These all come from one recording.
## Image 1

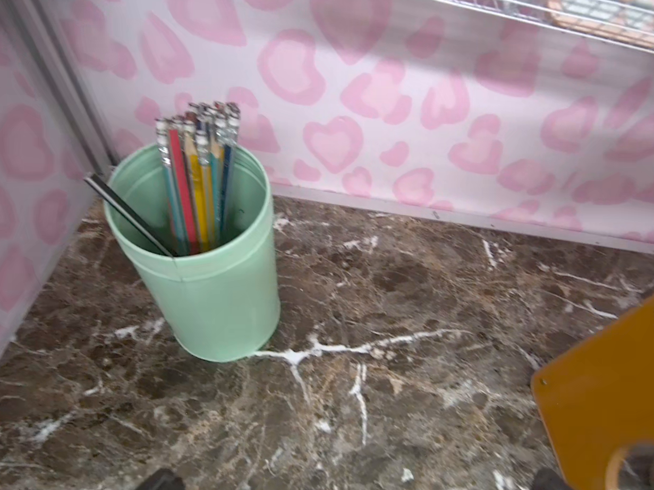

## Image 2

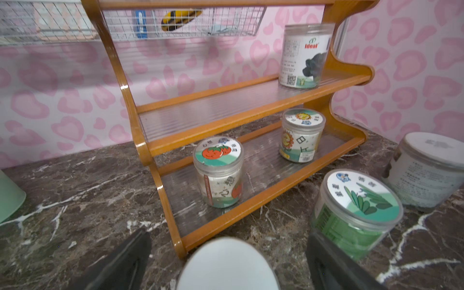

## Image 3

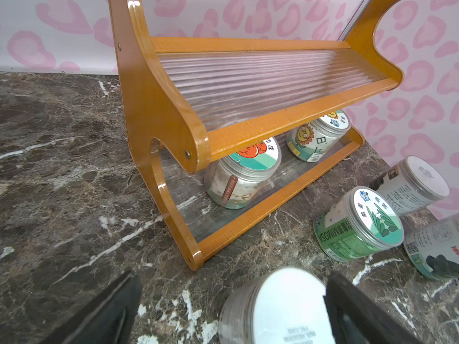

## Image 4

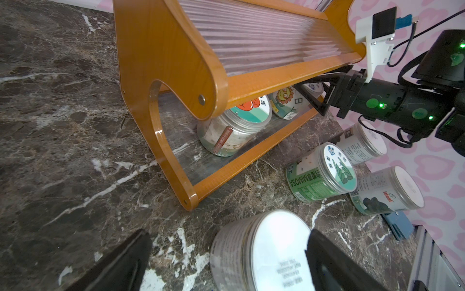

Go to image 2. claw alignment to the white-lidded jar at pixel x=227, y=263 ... 0.001 meters to the right and 0.065 meters down
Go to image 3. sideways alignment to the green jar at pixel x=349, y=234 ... 0.164 meters to the right
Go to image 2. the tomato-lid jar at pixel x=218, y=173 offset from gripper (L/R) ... 0.012 meters to the left
